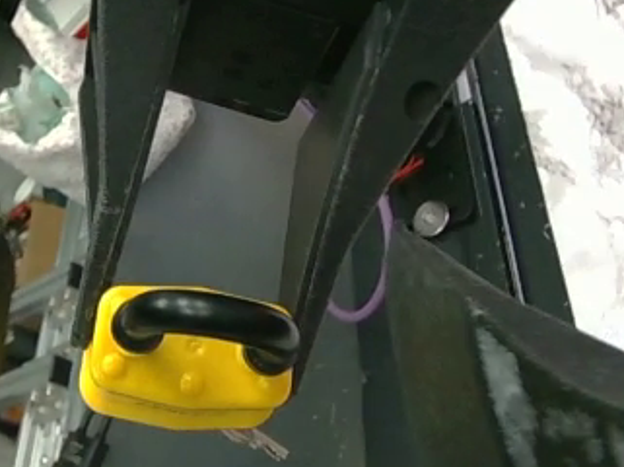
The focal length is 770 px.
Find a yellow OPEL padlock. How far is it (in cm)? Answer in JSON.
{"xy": [179, 357], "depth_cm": 16.4}
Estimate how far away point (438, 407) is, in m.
0.110
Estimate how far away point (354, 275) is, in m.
0.611
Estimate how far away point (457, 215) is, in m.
0.564
